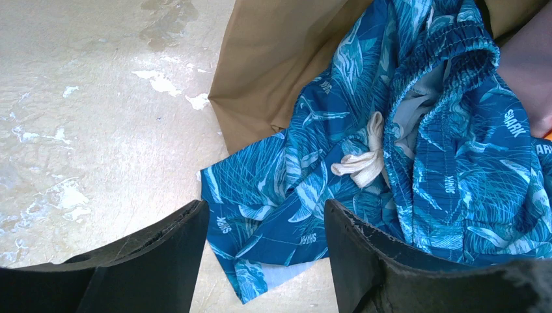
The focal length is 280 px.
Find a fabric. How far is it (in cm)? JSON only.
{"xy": [463, 207], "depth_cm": 23.1}
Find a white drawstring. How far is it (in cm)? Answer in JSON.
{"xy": [362, 165], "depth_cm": 24.2}
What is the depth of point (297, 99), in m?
0.26
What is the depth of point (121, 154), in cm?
24.1
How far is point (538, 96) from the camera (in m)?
0.23
